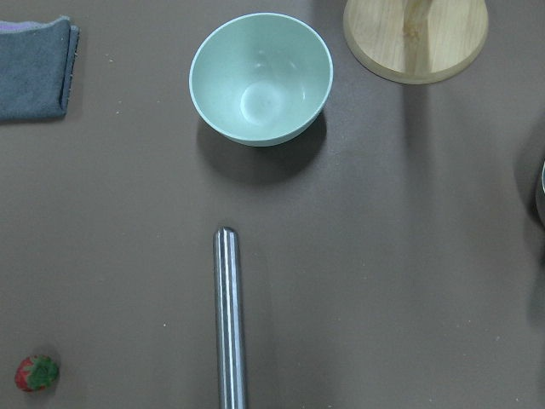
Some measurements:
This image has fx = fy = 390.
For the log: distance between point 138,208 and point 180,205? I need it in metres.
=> Roughly 0.045 metres in a straight line.
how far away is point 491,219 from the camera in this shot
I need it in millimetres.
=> I'd say 364 millimetres.
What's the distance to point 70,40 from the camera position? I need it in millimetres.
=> 456 millimetres, roughly.
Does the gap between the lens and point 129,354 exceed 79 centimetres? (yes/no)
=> No.
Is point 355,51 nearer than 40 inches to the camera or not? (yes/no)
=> Yes.
